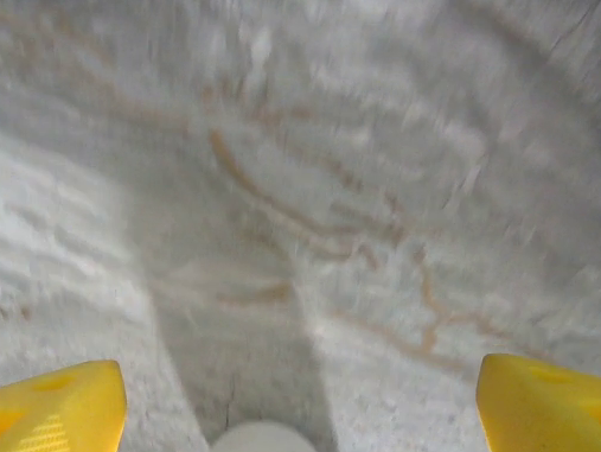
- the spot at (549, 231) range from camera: 127 mm
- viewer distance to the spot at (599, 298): 130 mm
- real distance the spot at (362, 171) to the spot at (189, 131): 50 mm
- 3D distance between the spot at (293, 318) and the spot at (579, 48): 106 mm
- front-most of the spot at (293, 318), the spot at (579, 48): the spot at (579, 48)
